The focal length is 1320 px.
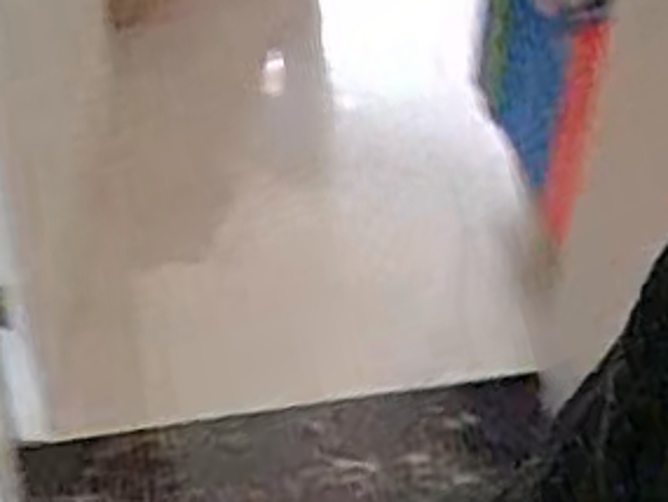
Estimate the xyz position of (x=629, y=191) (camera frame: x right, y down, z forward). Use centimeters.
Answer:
(34.2, -7.0, 157.3)

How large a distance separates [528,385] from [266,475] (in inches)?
14.37

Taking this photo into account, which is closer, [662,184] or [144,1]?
[662,184]

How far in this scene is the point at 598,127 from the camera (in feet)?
5.06

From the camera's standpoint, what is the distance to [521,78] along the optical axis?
1.90 metres

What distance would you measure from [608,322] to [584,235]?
0.401 feet

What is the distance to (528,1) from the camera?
182.8 cm

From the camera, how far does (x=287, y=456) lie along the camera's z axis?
68.71 inches

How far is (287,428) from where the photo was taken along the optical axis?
1.77m

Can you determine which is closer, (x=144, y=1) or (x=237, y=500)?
(x=237, y=500)

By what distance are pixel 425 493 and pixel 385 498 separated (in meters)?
0.05

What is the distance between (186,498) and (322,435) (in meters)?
0.20

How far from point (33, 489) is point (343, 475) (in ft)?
1.33

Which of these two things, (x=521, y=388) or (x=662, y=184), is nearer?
(x=662, y=184)

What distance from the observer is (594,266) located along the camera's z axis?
5.307 ft

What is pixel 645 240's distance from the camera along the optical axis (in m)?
1.61

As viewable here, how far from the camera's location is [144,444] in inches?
70.24

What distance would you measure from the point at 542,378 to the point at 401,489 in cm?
23.0

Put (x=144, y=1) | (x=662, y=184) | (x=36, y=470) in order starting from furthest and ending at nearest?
(x=144, y=1) → (x=36, y=470) → (x=662, y=184)

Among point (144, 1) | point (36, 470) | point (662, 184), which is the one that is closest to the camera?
point (662, 184)

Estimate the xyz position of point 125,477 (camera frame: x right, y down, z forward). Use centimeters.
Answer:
(-27.7, 30.0, 174.2)

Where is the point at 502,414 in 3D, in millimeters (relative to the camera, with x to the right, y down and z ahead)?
(217, 211, 1751)

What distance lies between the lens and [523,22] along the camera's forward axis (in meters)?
1.84
